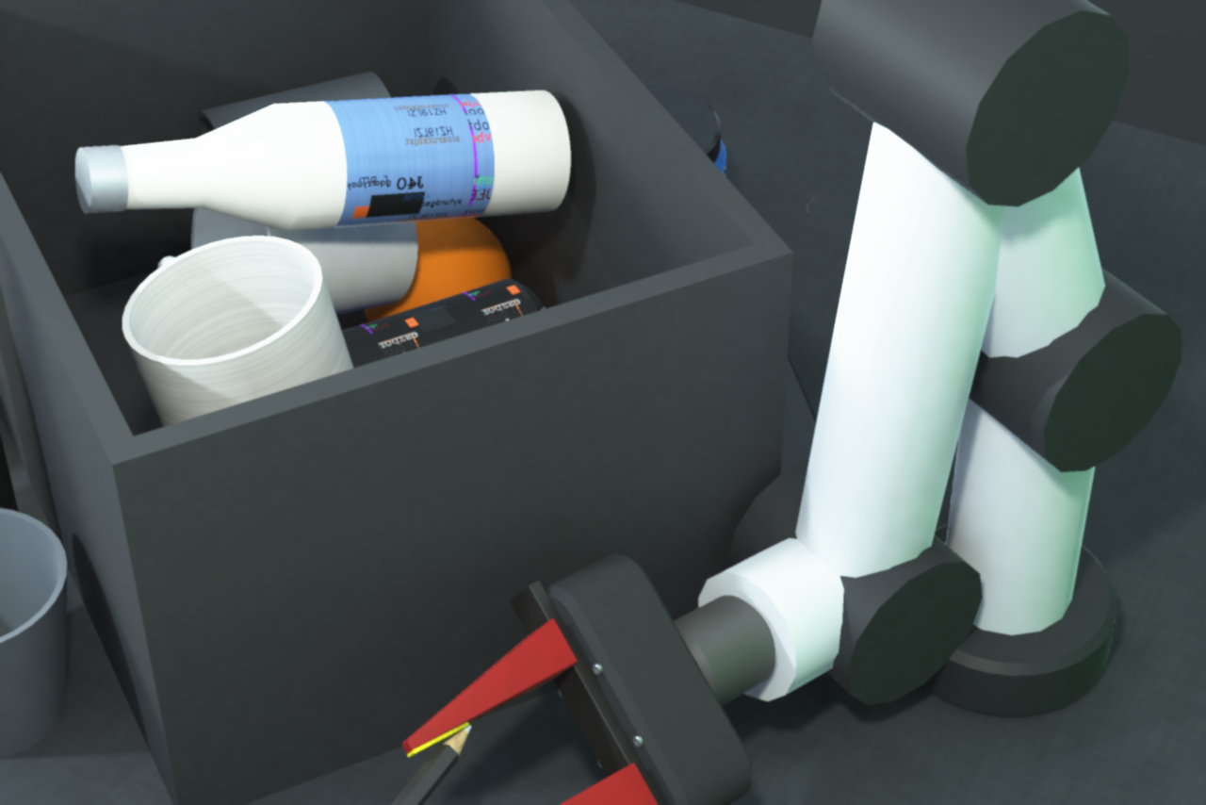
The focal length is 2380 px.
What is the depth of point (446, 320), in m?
1.128
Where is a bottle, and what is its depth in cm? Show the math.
Position in the image: (349, 163)
Opposite edges: (75, 179), (569, 151)
Size in pixels = sqrt((569 - 75)^2 + (179 - 151)^2) = 495 px
Real size: about 23.5 cm
Depth = focal length * real size / size in pixels = 2380 * 23.5 / 495 = 113.0 cm
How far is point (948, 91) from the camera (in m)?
0.842
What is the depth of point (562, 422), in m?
1.015
